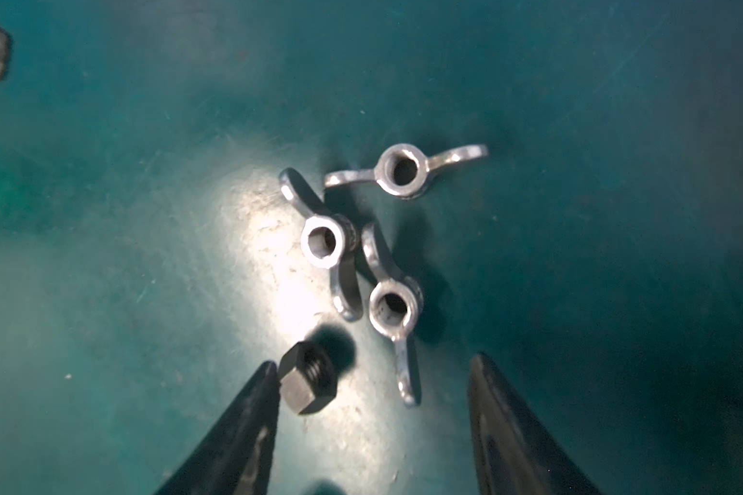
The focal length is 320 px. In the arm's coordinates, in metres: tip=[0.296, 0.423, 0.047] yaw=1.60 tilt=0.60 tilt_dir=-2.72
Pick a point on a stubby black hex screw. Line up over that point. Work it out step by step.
Stubby black hex screw: at (309, 384)
Spot straight below the gripper: (381, 350)
Error right in the picture ≈ -0.022 m
Error up in the picture ≈ -0.006 m
Picture right, in the arm's axes = (cos(yaw), sin(yaw)) = (cos(1.60), sin(1.60)) = (-0.029, 1.000)
Picture up, in the arm's axes = (-sin(yaw), cos(yaw)) = (-1.000, -0.029)
Move = error right × picture right + error up × picture up = -0.022 × (-0.029, 1.000) + (-0.006) × (-1.000, -0.029) = (0.007, -0.022) m
Goal = tip + move = (0.296, 0.423) + (0.007, -0.022) = (0.303, 0.401) m
Distance to move = √(0.007² + (-0.022)²) = 0.023 m
Lined up before the move (within 0.02 m)? 0.023 ≥ 0.02, so no
